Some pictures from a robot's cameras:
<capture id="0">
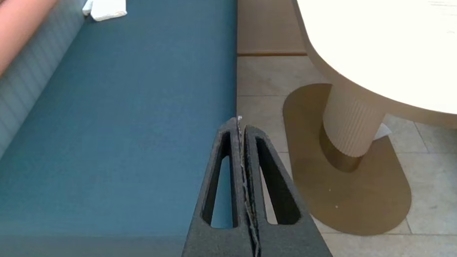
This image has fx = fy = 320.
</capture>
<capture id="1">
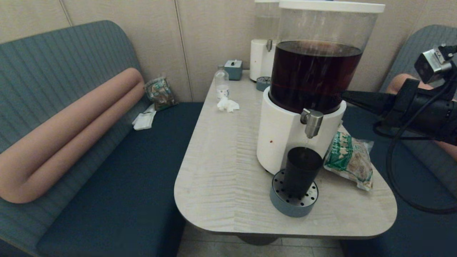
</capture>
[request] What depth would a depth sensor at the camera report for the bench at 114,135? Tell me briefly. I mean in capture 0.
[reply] About 714 mm from the camera.
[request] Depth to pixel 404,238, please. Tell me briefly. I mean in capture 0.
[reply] Depth: 1100 mm.
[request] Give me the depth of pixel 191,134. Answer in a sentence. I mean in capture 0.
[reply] It's roughly 709 mm from the lens.
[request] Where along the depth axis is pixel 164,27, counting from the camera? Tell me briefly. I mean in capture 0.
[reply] 1042 mm.
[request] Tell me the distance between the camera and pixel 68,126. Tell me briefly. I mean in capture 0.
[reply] 741 mm.
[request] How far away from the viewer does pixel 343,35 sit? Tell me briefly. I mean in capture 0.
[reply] About 440 mm.
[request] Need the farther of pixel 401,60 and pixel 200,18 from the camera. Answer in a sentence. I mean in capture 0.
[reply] Pixel 200,18 sits farther back.
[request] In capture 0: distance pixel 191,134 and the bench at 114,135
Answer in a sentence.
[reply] That's roughly 173 mm.
